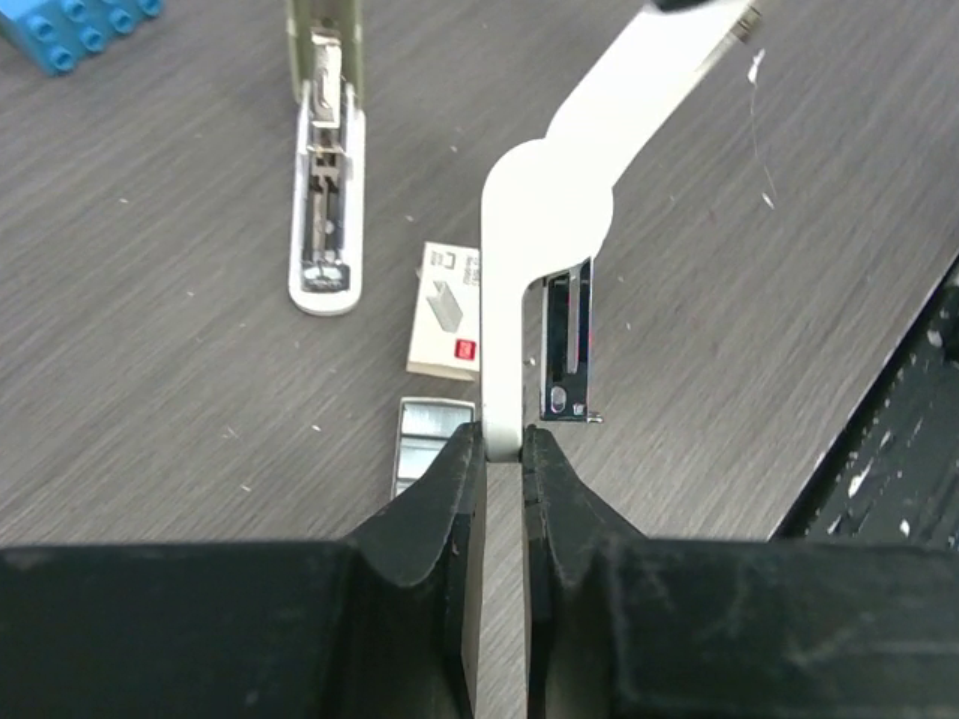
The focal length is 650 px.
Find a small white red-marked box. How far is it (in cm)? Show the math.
Pixel: (447, 307)
Opposite edges: (442, 376), (458, 248)
Span in pixels = sqrt((458 - 442)^2 + (376 - 248)^2) = 129 px
True span ≈ 5.6 cm
Distance = focal length * true span / span in pixels = 650 * 5.6 / 129 = 28.2 cm
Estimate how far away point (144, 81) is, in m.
0.295
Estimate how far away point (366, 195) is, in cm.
29.6
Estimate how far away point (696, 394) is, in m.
0.295
